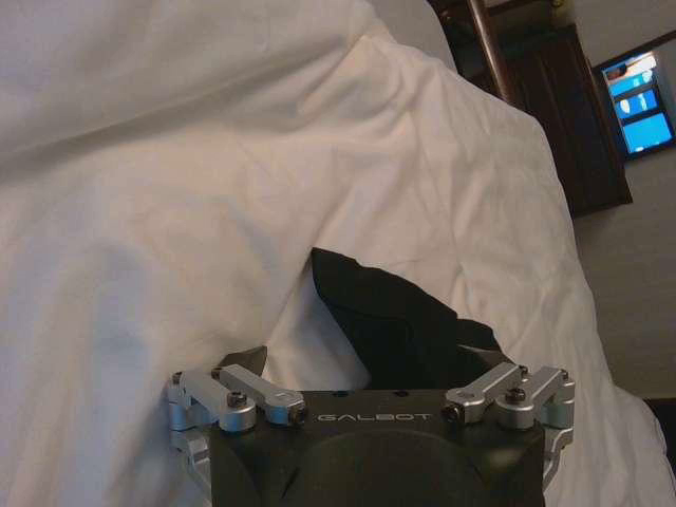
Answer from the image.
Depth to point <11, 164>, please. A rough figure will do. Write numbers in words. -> fourteen centimetres
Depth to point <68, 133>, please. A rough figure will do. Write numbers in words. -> fifteen centimetres
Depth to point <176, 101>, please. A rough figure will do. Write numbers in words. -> nineteen centimetres
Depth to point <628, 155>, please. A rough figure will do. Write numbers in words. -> two hundred eighty-six centimetres
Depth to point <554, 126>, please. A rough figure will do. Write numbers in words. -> two hundred sixty-four centimetres
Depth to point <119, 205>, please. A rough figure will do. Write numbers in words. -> sixteen centimetres
